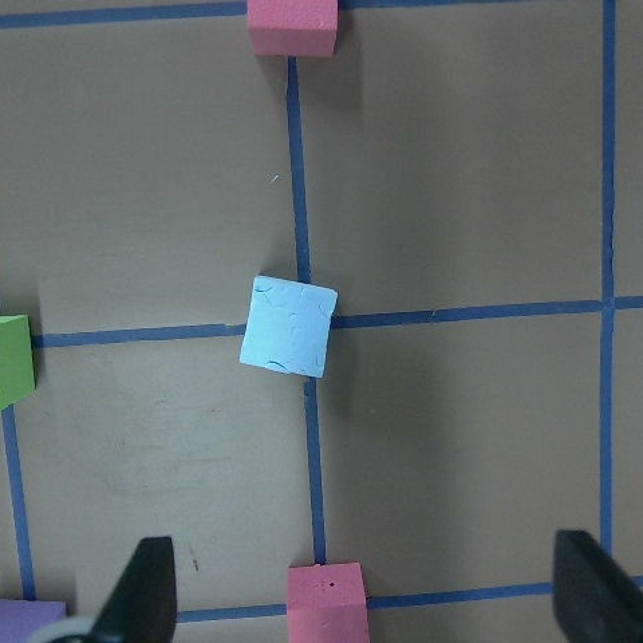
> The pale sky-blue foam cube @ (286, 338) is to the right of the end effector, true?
no
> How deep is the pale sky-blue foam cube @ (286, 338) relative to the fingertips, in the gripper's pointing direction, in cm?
Approx. 27 centimeters.
